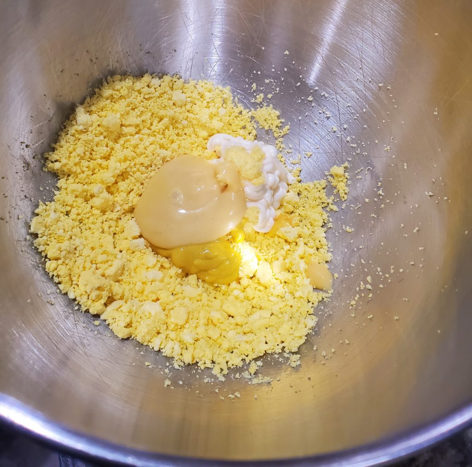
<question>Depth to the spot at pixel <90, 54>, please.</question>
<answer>Around 25.0 centimetres.</answer>
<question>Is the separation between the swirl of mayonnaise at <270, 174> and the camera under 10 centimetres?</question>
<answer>no</answer>
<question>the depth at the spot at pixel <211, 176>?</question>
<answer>25.1 centimetres from the camera.</answer>
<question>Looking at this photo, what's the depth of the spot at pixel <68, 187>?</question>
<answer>24.0 centimetres, roughly.</answer>
